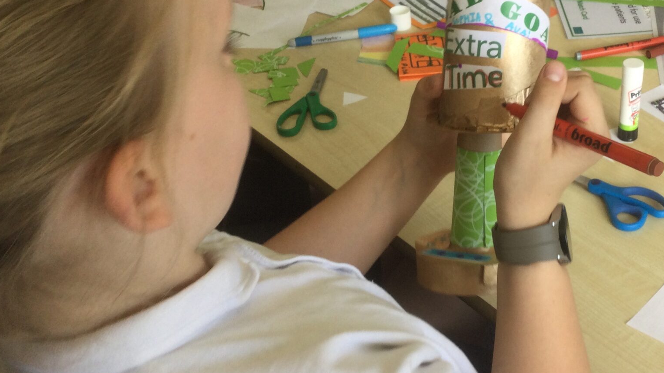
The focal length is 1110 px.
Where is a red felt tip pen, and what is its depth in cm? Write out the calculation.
Location: (598, 144)
Endpoints: (504, 105), (663, 170)
Span in the image = √((663 − 504)² + (170 − 105)²) = 172 px
Actual span ≈ 12.8 cm
Distance from the camera = focal length × actual span / span in the image = 1110 × 12.8 / 172 = 82.6 cm
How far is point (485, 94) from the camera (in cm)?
91.1
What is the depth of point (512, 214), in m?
0.87
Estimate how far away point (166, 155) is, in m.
0.71
